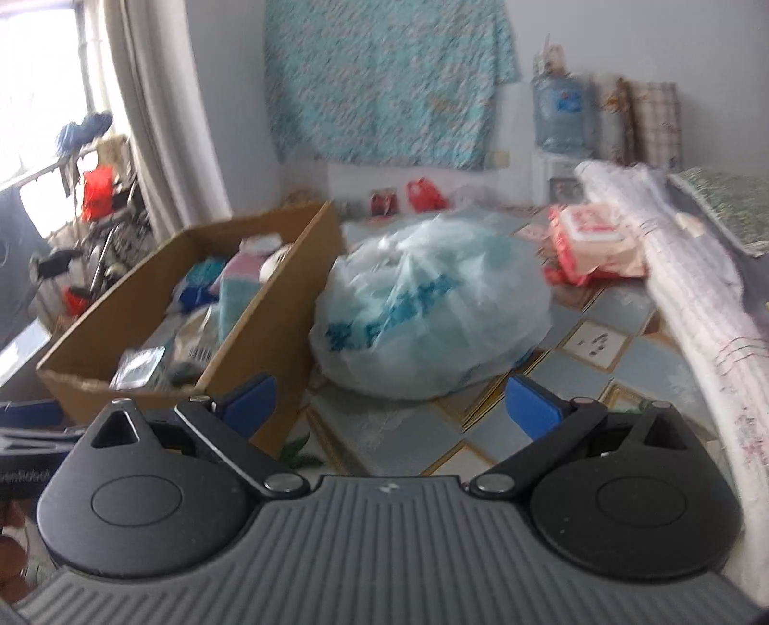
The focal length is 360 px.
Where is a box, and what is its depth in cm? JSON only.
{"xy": [269, 327], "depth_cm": 28.0}
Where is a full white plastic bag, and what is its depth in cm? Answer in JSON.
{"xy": [433, 307], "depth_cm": 29.0}
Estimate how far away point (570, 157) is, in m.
1.427
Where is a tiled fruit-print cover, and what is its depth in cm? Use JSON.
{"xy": [596, 345], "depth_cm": 31.3}
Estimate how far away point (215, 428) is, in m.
0.073
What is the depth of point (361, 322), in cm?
30.0
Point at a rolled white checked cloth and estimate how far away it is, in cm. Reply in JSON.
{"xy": [683, 268], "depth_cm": 30.8}
